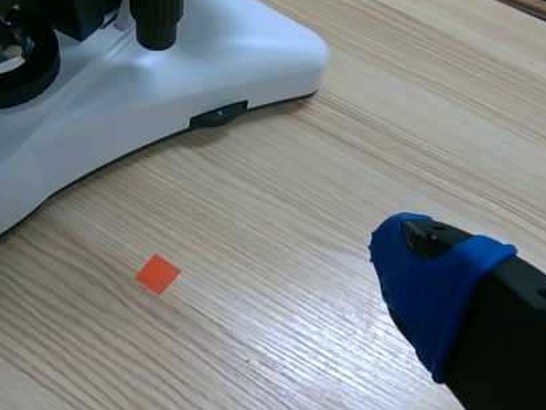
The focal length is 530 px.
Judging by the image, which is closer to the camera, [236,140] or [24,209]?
[24,209]

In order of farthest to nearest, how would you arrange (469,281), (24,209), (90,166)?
(90,166) → (24,209) → (469,281)

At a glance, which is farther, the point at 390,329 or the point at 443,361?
the point at 390,329

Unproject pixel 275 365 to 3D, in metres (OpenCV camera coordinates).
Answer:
(0.001, 0.088, 0.287)

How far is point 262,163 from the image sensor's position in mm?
357

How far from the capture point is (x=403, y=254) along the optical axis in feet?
0.35

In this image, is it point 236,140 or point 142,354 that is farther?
point 236,140

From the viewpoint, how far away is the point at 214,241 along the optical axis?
12.58 inches

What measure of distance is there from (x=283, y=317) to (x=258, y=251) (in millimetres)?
44

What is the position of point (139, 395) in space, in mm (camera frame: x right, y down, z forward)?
(-69, 100, 264)

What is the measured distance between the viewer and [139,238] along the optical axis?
31.0 cm

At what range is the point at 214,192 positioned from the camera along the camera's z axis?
13.30 inches

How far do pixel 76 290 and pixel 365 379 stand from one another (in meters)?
0.17

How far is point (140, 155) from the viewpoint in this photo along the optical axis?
0.34 meters

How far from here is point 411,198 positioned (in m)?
0.36

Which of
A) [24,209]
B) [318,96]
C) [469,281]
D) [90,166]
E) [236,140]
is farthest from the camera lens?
[318,96]

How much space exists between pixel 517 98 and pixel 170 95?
0.942 feet

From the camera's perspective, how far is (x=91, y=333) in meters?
0.28

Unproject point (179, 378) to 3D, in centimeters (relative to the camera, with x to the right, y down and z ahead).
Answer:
(-5.0, 9.3, 27.2)

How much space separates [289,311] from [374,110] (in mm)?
178

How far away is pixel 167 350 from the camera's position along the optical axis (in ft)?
0.92

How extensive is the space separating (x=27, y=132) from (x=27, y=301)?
0.09 metres

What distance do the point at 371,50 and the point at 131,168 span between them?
22.6cm
